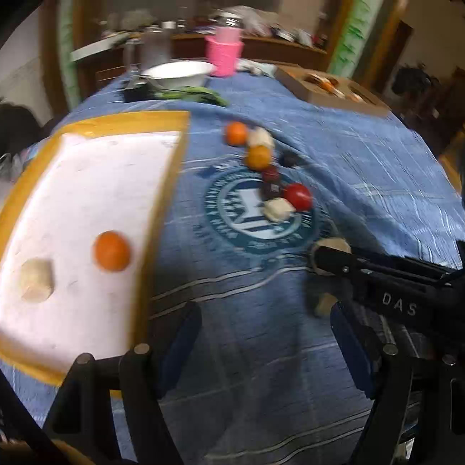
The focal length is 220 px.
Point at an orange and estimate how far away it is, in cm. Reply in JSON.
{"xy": [111, 247], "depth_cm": 14.4}
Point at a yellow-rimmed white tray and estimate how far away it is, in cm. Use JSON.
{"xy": [83, 187], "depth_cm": 19.5}
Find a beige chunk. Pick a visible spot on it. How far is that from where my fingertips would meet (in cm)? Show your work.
Where the fingertips would meet: pixel (264, 303), depth: about 13.1 cm
Beige chunk: pixel (278, 210), depth: about 20.9 cm
Forward = object depth - fingertip depth = 20.9 - 13.1 = 7.8 cm
Right of the fingertips: about 1.2 cm
Down from the fingertips: about -6.9 cm
Distance = sqrt(forward^2 + right^2 + down^2) = sqrt(7.8^2 + 1.2^2 + (-6.9)^2) = 10.5 cm
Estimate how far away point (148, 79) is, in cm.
26.9
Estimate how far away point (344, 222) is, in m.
0.23
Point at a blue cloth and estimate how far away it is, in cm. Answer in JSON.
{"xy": [266, 390], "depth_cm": 13.7}
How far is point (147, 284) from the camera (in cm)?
15.0
